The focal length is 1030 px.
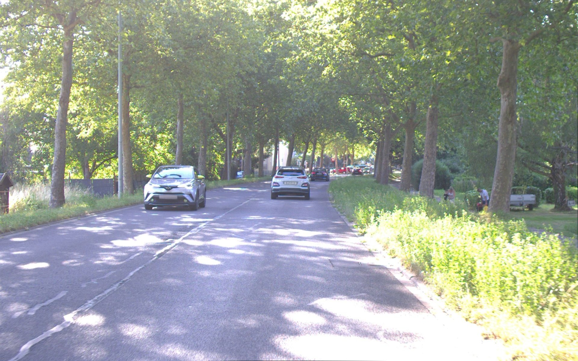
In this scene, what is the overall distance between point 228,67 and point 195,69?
714 centimetres

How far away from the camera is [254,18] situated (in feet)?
160

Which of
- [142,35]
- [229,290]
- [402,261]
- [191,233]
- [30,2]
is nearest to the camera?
[229,290]

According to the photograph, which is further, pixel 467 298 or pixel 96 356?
pixel 467 298

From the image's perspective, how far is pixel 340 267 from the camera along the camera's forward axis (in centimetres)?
1584

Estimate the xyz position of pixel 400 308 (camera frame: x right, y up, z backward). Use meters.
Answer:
(1.26, -1.45, -11.43)

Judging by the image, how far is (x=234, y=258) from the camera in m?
17.0

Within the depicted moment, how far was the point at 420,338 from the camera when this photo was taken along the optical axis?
9372 mm

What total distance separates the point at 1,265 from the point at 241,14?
3115 cm

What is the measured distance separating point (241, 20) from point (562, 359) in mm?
40218

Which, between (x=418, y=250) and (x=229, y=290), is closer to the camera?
(x=229, y=290)

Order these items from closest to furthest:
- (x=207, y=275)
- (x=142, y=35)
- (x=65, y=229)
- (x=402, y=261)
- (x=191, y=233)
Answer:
1. (x=207, y=275)
2. (x=402, y=261)
3. (x=191, y=233)
4. (x=65, y=229)
5. (x=142, y=35)

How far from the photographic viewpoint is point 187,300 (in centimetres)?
1152

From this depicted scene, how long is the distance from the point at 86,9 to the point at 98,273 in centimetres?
2097

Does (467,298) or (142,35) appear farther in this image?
(142,35)

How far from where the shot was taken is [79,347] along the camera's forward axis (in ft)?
28.1

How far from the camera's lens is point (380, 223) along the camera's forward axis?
2258 cm

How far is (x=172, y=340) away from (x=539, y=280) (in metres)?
3.60

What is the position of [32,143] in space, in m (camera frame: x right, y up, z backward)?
(-19.46, 2.51, -78.86)

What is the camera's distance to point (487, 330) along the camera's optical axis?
9599 millimetres

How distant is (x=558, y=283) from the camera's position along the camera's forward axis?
35.5 ft

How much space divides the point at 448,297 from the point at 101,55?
34.4m

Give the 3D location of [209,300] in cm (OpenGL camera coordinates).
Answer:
(-88, -138, -1160)
